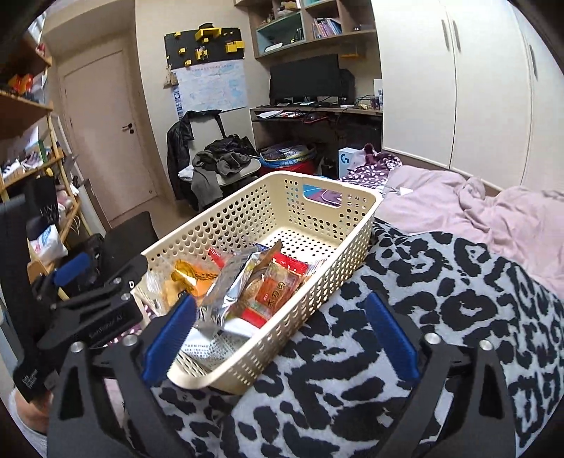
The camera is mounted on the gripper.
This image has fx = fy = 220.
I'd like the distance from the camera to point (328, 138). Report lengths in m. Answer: approximately 2.04 meters
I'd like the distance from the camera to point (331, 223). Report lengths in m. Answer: approximately 0.33 meters
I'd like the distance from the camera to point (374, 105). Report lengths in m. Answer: approximately 1.19 meters
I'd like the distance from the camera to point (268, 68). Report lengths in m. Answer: approximately 1.88 meters
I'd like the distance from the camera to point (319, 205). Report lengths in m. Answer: approximately 0.32 meters
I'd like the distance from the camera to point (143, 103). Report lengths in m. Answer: approximately 1.41 meters
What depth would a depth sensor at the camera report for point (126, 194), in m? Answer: approximately 2.20 meters
